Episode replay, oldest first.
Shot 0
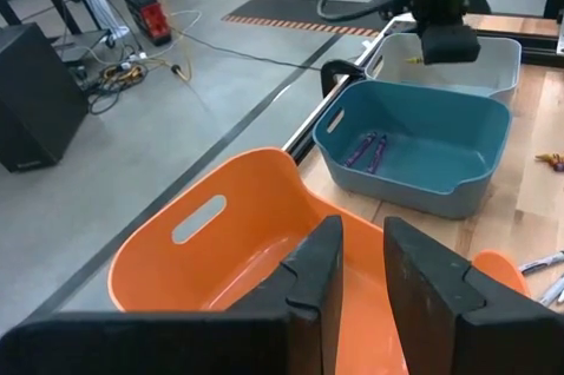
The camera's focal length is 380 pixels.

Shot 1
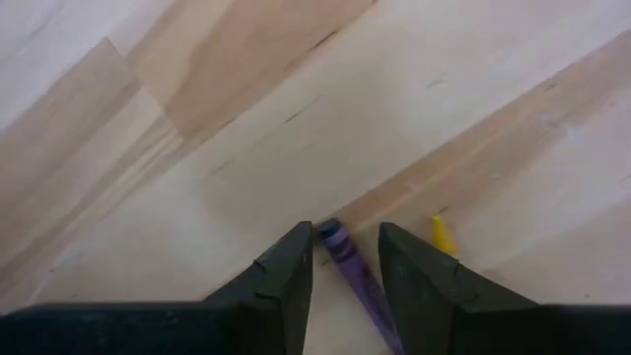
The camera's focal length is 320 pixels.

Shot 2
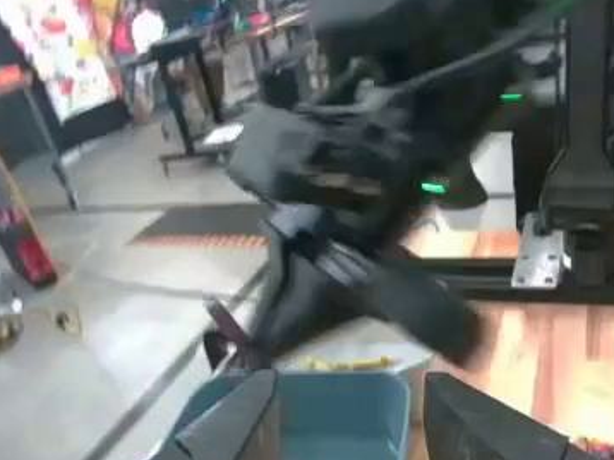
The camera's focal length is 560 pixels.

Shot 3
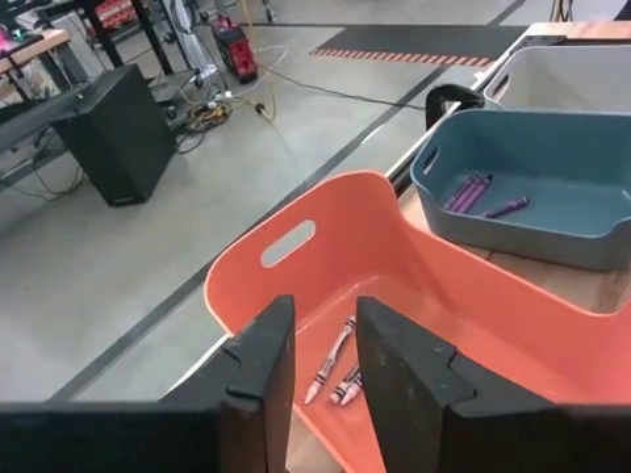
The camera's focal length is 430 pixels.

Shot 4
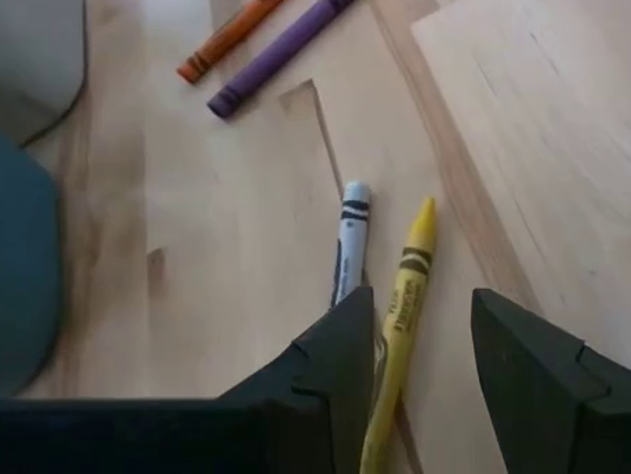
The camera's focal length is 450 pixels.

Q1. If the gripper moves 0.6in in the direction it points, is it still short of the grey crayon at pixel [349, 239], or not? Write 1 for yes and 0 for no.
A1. 1

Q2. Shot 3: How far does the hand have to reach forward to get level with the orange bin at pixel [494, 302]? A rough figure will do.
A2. Approx. 8in.

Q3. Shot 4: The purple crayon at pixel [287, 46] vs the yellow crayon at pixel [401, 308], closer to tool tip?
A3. It's the yellow crayon that's closer.

